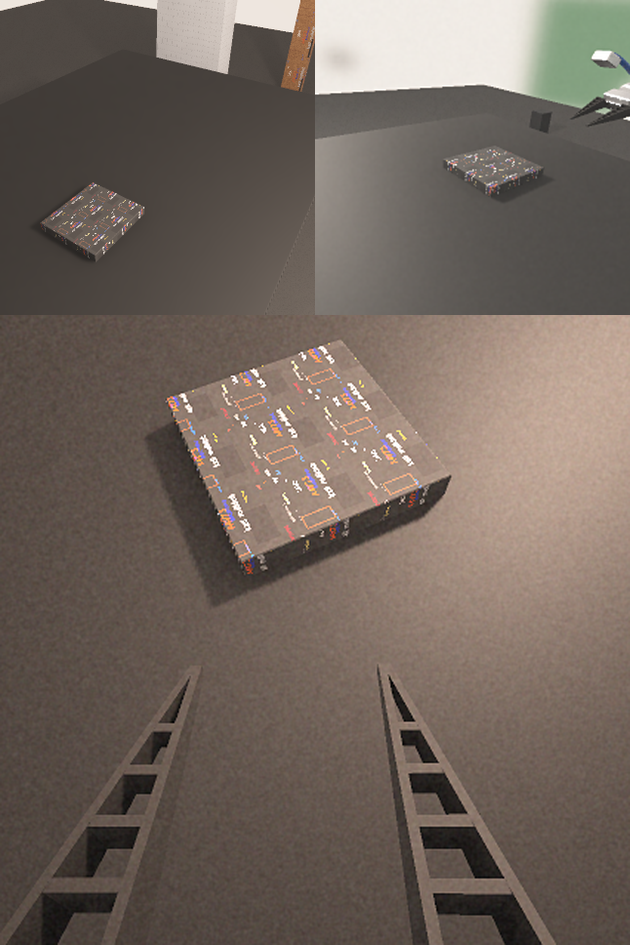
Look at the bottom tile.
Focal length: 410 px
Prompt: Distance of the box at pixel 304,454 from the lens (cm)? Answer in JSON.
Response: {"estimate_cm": 30.6}

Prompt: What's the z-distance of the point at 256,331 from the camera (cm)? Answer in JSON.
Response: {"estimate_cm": 39.6}

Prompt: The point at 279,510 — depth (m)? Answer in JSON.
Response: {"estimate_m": 0.288}

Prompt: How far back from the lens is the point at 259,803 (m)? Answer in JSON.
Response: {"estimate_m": 0.243}

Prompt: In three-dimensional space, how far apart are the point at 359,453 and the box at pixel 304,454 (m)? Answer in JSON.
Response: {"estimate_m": 0.042}

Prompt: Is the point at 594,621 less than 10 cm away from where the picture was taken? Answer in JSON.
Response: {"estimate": false}

